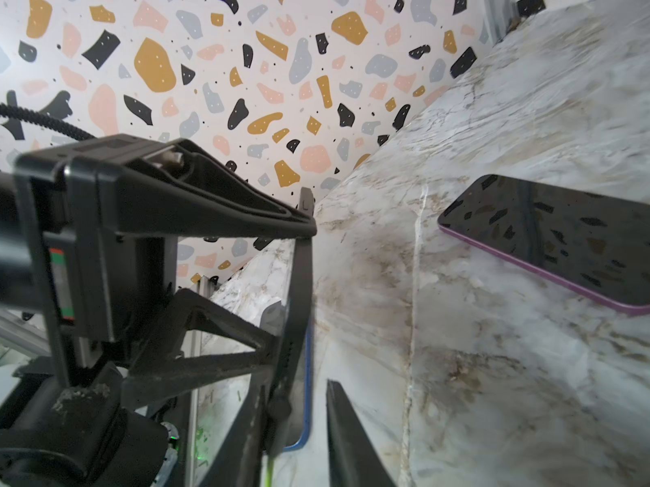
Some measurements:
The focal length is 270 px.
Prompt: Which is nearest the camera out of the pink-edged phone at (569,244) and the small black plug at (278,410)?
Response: the small black plug

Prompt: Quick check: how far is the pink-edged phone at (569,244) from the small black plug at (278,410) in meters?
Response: 0.221 m

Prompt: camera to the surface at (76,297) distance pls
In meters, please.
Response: 0.091 m

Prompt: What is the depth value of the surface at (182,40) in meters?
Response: 0.392 m

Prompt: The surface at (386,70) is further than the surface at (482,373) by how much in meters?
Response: 0.325 m

